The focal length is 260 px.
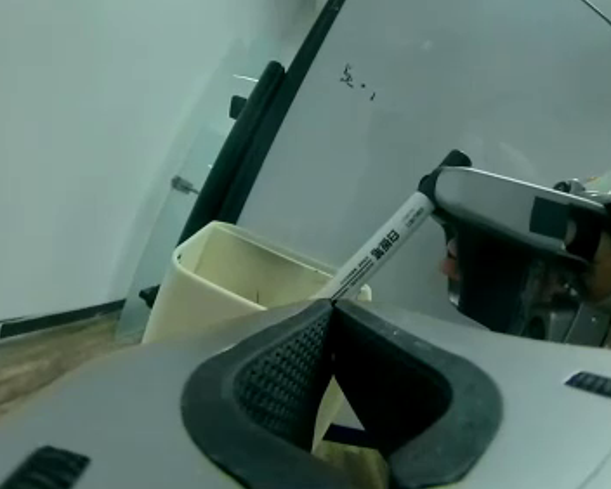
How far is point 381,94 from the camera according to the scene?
0.813ft

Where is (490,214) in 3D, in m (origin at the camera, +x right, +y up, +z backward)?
(0.100, 0.012, -0.122)

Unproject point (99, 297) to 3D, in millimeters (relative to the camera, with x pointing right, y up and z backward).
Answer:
(-1424, -437, -1651)

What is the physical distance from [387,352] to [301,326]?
0.030m

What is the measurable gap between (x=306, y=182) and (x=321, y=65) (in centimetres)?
13.9

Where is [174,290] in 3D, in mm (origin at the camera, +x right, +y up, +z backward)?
(-72, -28, -143)

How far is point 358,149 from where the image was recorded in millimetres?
249

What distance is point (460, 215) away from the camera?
13.2 centimetres

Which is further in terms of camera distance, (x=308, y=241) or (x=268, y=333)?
(x=308, y=241)

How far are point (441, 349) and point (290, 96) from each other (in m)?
0.257

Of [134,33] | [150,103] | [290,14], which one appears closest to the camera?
[134,33]

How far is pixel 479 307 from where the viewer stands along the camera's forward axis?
171 millimetres

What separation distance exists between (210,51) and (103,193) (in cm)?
119.8

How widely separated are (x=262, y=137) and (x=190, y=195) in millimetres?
1931

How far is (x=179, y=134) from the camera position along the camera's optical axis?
5.489 feet

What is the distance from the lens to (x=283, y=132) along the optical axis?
245 millimetres

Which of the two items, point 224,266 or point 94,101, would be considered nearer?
point 224,266

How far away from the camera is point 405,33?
24.6cm

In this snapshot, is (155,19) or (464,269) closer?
(464,269)

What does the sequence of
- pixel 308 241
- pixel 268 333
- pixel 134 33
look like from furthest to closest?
pixel 134 33 → pixel 308 241 → pixel 268 333

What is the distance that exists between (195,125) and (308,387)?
208.4cm

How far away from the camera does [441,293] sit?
255mm

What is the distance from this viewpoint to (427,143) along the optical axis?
25.2 centimetres
